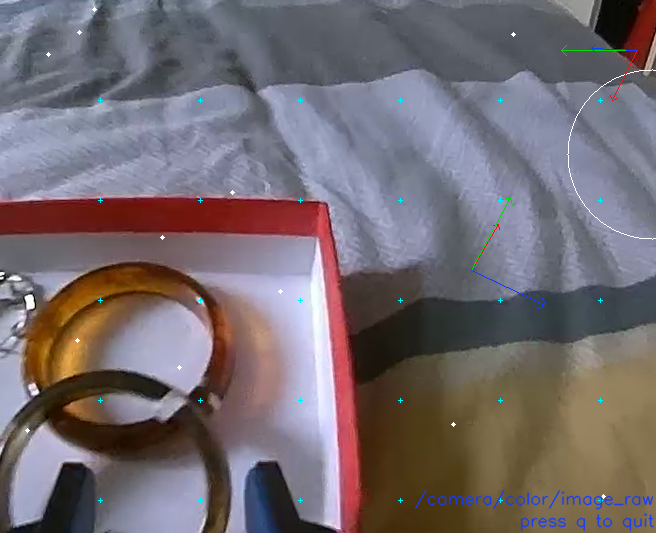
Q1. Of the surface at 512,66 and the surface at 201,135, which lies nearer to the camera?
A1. The surface at 201,135

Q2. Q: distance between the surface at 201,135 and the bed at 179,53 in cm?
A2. ~11.1 centimetres

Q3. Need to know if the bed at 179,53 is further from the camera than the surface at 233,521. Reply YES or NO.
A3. YES

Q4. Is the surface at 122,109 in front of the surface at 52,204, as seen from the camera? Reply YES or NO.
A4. NO

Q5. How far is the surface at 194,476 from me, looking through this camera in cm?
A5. ~17.1 centimetres

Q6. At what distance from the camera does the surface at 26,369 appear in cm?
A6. ~17.7 centimetres

